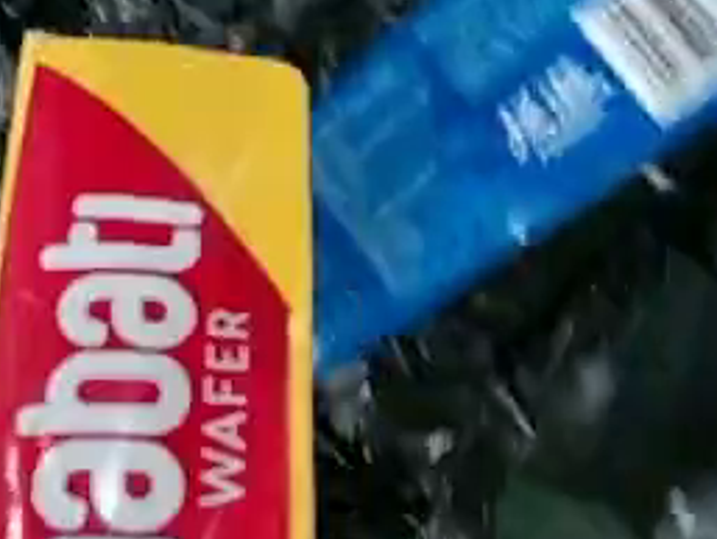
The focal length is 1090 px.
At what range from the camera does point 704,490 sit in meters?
0.211

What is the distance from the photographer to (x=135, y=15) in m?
0.333

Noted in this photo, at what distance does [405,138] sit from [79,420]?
0.165 meters

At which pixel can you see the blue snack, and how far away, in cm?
[584,93], 22.0 cm

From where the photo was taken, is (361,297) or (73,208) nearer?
(73,208)

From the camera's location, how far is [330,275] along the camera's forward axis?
269mm

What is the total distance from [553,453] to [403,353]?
92 mm

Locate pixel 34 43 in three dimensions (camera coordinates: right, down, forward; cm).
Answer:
(-3.2, -2.3, 10.4)

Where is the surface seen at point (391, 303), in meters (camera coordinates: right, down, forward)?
(0.007, 0.008, 0.264)

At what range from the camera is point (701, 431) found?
0.210 meters

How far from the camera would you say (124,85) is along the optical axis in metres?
0.104

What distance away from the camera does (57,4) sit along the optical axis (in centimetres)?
34.1

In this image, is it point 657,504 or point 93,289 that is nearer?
point 93,289

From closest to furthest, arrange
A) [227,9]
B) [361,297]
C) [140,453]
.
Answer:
[140,453] → [361,297] → [227,9]

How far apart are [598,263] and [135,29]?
0.537ft

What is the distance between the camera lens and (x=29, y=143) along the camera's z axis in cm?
9.9

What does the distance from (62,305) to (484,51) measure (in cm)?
15.2

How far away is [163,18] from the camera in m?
0.330
